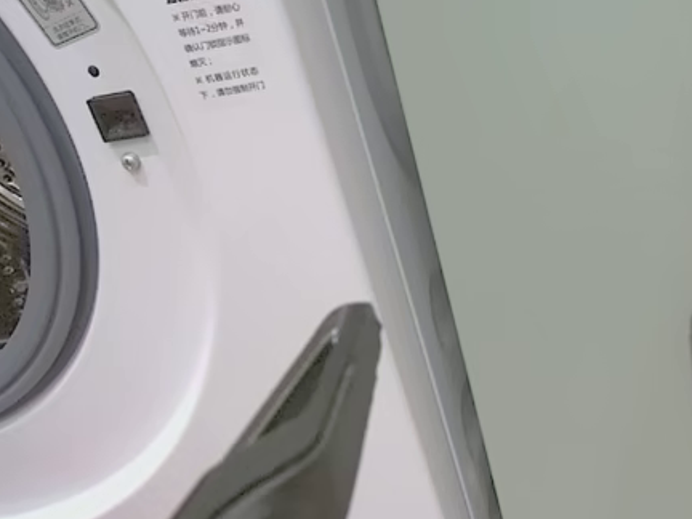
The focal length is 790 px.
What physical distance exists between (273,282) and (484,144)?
0.128 m

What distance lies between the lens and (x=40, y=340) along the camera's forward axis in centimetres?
48.7

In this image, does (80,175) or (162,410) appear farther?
(162,410)

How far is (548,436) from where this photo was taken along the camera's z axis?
0.446 m

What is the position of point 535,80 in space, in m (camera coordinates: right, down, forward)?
(0.086, -0.082, 0.350)

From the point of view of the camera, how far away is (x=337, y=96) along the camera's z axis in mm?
370

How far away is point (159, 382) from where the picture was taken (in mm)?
483

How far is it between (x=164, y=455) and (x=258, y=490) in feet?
1.408

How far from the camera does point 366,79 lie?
1.235ft

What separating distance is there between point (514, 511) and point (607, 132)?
0.253 meters

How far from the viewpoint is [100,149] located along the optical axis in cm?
42.0

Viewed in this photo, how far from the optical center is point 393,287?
41.2cm

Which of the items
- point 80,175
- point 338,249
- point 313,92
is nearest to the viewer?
point 313,92

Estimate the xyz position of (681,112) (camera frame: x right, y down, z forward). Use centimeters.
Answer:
(15.4, -6.9, 34.1)

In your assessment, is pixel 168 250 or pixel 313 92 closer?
pixel 313 92

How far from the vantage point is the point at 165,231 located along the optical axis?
0.434 m

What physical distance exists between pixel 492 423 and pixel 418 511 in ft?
0.248

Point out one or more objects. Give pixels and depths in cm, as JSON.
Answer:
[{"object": "white washing machine", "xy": [257, 297], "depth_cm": 41.9}]
